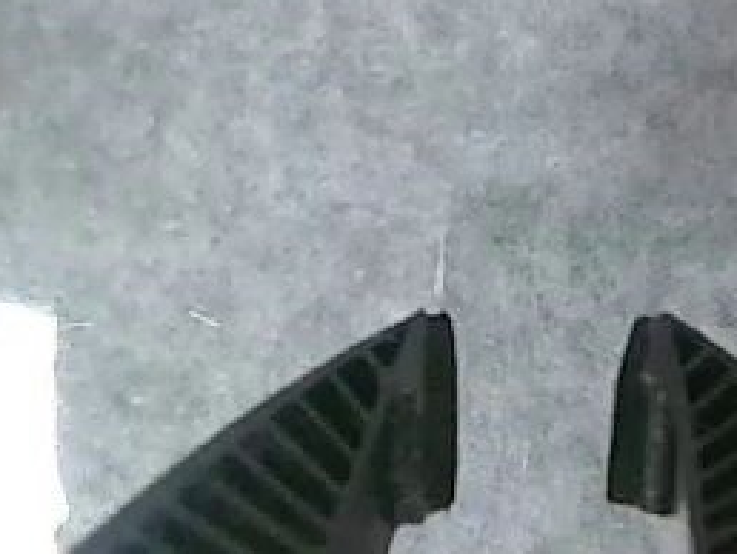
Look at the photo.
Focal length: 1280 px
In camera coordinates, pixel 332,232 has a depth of 7 inches.
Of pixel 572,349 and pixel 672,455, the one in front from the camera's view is pixel 672,455.
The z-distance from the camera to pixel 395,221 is 7 inches.
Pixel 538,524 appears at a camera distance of 7 inches.
